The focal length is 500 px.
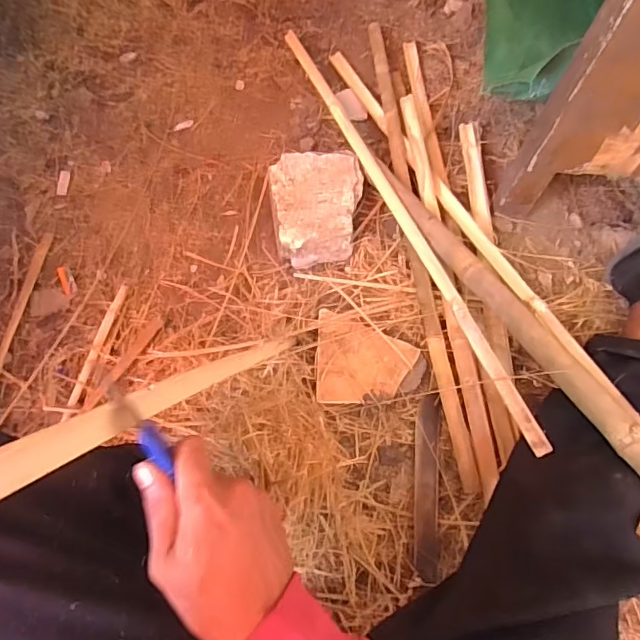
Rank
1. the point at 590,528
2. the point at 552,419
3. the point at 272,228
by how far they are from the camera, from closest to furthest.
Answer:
the point at 590,528 → the point at 552,419 → the point at 272,228

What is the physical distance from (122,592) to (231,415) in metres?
0.447

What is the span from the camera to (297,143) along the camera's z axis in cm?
102.6

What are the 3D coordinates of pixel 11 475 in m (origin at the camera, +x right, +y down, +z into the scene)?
(-0.136, 0.068, 0.221)

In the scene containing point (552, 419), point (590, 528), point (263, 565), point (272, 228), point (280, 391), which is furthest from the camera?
point (272, 228)

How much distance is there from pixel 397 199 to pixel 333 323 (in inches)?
9.28

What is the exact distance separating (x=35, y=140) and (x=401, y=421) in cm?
91.7

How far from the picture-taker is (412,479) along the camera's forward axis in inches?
29.38

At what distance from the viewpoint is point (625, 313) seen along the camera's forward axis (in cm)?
82.3

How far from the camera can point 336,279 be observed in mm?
837

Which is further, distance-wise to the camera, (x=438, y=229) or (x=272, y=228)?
(x=272, y=228)

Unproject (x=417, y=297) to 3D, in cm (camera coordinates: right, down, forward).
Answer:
(15.9, -3.7, 82.1)

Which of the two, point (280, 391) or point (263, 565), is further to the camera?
point (280, 391)

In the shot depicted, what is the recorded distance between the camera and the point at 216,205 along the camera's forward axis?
0.969m

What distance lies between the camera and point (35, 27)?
1.145 m

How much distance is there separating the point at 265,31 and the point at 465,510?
3.555ft

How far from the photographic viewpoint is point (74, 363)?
859 mm

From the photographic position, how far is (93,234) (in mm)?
955

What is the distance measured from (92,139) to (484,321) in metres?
0.865

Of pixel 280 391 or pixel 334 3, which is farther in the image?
pixel 334 3

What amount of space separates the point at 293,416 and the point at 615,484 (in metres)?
0.407

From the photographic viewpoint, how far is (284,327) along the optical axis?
829 mm

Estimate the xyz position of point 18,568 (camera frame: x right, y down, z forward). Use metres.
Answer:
(-0.176, 0.145, 0.292)
